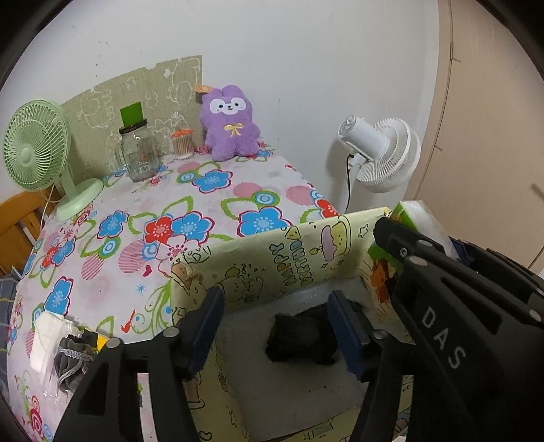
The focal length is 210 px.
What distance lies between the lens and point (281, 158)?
0.48 m

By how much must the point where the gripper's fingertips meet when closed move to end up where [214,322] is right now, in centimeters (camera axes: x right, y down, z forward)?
(-2.9, 0.7, -3.8)

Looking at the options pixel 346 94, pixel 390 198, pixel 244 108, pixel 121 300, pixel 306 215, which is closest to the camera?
pixel 121 300

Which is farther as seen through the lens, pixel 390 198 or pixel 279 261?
pixel 390 198

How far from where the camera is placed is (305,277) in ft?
0.63

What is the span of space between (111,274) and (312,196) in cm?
35.8

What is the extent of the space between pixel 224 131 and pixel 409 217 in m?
0.46

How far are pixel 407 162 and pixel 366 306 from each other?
1.713 feet

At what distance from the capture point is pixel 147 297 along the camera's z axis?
0.707 ft

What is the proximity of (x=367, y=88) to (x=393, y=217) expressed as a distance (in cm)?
79.0

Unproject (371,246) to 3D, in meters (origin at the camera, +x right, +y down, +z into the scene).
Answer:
(0.085, 0.007, 0.169)

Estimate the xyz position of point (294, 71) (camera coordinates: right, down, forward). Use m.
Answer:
(0.064, -0.513, 0.496)

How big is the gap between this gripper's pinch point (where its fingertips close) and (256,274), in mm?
41

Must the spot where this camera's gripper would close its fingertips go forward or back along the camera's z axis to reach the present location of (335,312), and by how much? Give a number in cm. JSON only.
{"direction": "back", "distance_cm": 3.1}

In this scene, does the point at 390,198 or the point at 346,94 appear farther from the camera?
the point at 390,198

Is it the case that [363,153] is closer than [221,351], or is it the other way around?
[221,351]

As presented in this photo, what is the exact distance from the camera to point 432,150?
2.571 feet

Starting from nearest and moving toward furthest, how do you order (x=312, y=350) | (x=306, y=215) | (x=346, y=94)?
(x=312, y=350), (x=306, y=215), (x=346, y=94)

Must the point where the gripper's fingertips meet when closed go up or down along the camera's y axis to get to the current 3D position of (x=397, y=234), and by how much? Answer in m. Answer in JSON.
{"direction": "up", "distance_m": 0.037}

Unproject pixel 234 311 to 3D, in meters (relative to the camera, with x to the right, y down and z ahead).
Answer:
(-0.039, 0.072, 0.192)

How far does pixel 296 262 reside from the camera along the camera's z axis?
6.95 inches

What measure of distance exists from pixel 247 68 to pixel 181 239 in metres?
0.52

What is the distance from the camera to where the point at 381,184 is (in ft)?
1.95

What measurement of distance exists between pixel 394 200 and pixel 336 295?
1.29 m

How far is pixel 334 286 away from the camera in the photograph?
217mm

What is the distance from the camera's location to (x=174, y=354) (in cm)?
6.3

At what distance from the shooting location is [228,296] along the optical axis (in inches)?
6.93
